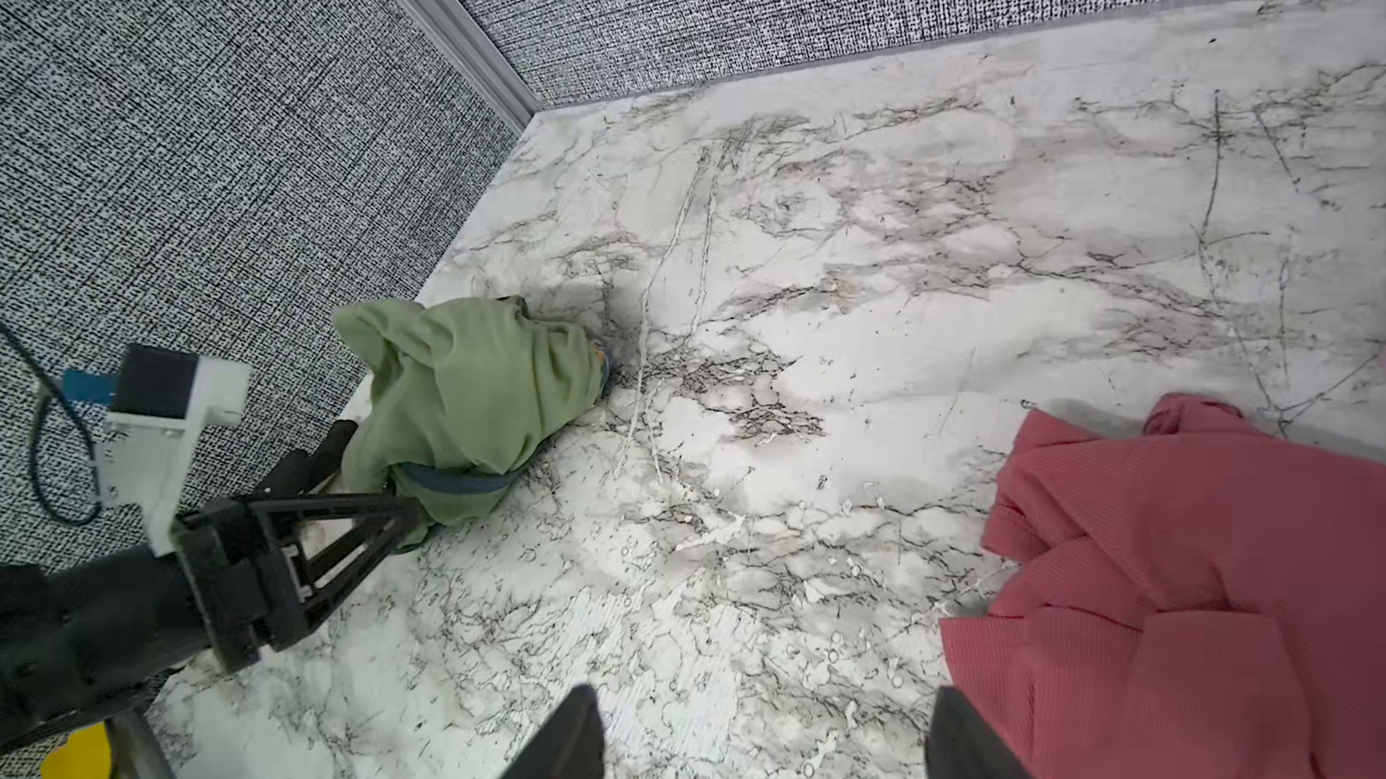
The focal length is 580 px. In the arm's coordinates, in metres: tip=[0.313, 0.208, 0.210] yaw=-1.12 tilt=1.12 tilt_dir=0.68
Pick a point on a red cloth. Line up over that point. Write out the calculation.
Red cloth: at (1287, 660)
Spot straight below the gripper: (963, 773)
Error right in the picture ≈ 0.111 m
Error up in the picture ≈ 0.022 m
Picture right, in the arm's axes = (cos(yaw), sin(yaw)) = (cos(-1.12), sin(-1.12)) = (0.436, -0.900)
Picture up, in the arm's axes = (-sin(yaw), cos(yaw)) = (0.900, 0.436)
Move = error right * picture right + error up * picture up = 0.111 * (0.436, -0.900) + 0.022 * (0.900, 0.436) = (0.068, -0.090) m
New position = tip + move = (0.313, 0.208) + (0.068, -0.090) = (0.381, 0.118) m
Length of the move = sqrt(0.068^2 + (-0.090)^2) = 0.113 m
Lined up already (within 0.02 m)? 0.113 >= 0.02, so no
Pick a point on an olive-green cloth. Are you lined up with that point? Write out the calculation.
Olive-green cloth: at (484, 377)
Spot straight below the gripper: (963, 773)
Error right in the picture ≈ -0.244 m
Error up in the picture ≈ 0.206 m
Picture right, in the arm's axes = (cos(yaw), sin(yaw)) = (cos(-1.12), sin(-1.12)) = (0.436, -0.900)
Picture up, in the arm's axes = (-sin(yaw), cos(yaw)) = (0.900, 0.436)
Move = error right * picture right + error up * picture up = -0.244 * (0.436, -0.900) + 0.206 * (0.900, 0.436) = (0.079, 0.309) m
New position = tip + move = (0.313, 0.208) + (0.079, 0.309) = (0.392, 0.517) m
Length of the move = sqrt(0.079^2 + 0.309^2) = 0.319 m
Lined up (within 0.02 m)? 0.319 >= 0.02, so no
